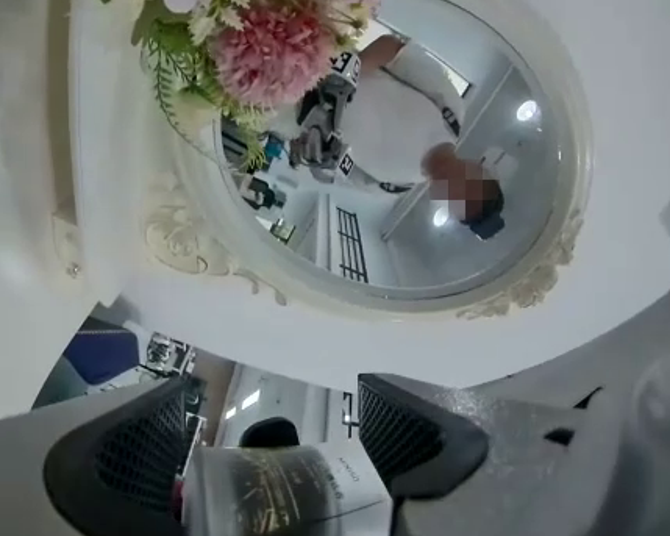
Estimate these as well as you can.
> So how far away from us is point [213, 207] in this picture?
30.2 centimeters
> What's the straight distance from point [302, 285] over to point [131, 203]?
31.3 centimeters
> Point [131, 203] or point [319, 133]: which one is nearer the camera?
point [131, 203]
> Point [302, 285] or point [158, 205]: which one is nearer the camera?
point [158, 205]
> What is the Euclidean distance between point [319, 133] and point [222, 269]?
41.2 centimeters
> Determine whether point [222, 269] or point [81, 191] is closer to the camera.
point [81, 191]
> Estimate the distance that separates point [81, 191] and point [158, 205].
13.5 centimeters
